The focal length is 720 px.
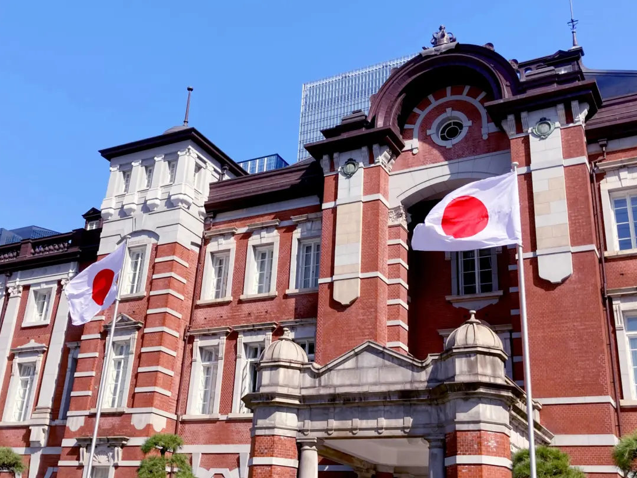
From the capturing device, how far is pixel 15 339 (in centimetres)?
2752

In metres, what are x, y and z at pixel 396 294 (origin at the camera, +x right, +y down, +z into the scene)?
(2.20, 1.58, 20.48)

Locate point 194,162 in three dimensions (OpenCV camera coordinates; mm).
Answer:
(-4390, -2727, 25663)

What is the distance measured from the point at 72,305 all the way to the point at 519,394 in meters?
13.7

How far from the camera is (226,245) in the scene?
2474 cm

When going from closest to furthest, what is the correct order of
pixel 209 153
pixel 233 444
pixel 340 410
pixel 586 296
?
pixel 340 410 → pixel 586 296 → pixel 233 444 → pixel 209 153

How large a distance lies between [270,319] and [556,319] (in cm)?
895

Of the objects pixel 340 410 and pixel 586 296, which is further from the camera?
pixel 586 296

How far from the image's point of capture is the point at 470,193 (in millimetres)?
15216

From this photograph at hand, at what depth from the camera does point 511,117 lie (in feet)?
64.8

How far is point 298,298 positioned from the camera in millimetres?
22312

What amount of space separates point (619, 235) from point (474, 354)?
749 centimetres

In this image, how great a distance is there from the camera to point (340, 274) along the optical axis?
20.6 m

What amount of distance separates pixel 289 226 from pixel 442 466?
11968mm

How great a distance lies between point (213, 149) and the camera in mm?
26373

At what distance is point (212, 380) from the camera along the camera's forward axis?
23.0m

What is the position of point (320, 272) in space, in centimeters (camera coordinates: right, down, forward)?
(5, 98, 2123)

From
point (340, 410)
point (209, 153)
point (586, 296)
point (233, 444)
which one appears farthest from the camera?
point (209, 153)

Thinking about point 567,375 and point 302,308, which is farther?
point 302,308

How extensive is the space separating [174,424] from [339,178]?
923 centimetres

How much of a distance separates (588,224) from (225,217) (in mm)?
12434

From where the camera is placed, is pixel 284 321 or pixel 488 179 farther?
pixel 284 321

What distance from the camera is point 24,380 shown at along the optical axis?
2681 cm
